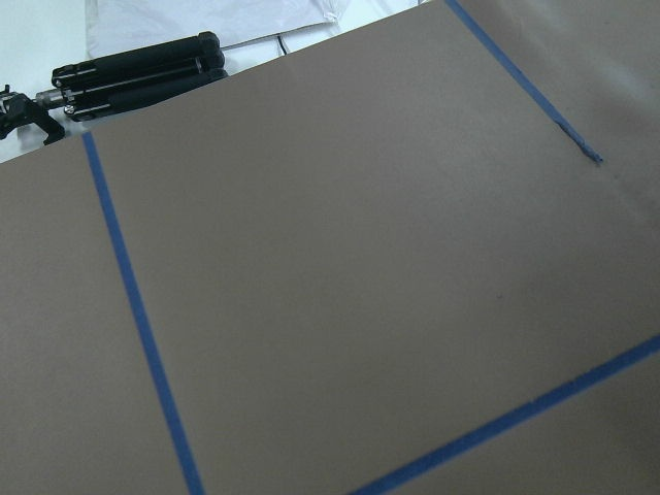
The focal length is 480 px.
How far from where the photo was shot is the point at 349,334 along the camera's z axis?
36.0 centimetres

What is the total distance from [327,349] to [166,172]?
0.722 feet

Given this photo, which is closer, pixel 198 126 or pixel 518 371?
pixel 518 371

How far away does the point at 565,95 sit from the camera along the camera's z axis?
1.469ft

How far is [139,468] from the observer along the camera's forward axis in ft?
1.076

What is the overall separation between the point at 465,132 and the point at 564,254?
5.46 inches

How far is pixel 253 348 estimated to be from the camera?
36.0cm

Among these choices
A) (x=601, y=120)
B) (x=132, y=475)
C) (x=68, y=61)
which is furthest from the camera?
(x=68, y=61)

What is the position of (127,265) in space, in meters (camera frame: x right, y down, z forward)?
(-0.168, 0.013, 0.397)

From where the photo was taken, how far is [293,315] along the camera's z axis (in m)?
0.370

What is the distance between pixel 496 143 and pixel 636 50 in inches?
7.36

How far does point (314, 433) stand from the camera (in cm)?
33.1

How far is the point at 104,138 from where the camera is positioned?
17.99 inches

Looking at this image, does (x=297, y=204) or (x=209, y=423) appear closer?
(x=209, y=423)

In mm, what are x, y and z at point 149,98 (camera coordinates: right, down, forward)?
(-225, -188, 593)

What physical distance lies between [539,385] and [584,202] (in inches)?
6.32

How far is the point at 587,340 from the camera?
0.347 meters

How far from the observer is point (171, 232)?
408 millimetres

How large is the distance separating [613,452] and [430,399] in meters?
0.122

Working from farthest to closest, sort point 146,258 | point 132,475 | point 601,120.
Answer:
1. point 601,120
2. point 146,258
3. point 132,475

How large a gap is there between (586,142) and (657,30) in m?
0.171

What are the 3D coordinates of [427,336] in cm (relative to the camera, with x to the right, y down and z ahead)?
(7.2, 6.4, 35.6)

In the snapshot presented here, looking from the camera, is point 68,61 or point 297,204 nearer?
point 297,204
